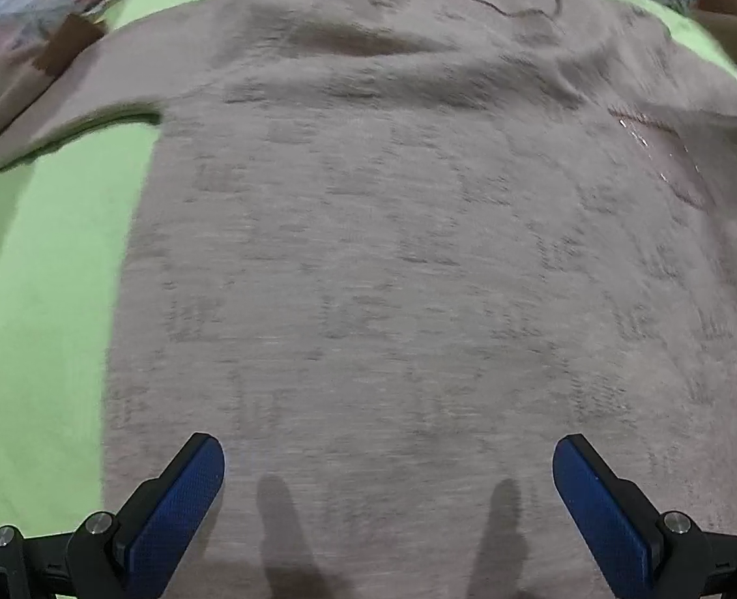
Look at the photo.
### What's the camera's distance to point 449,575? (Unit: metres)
about 0.121 metres

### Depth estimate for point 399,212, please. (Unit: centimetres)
about 18.1 centimetres

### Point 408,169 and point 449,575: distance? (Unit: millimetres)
about 180 millimetres

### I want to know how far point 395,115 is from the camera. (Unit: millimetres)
about 205 millimetres

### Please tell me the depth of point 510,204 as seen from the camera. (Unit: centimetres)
about 19.1 centimetres

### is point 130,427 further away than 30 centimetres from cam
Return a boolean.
false

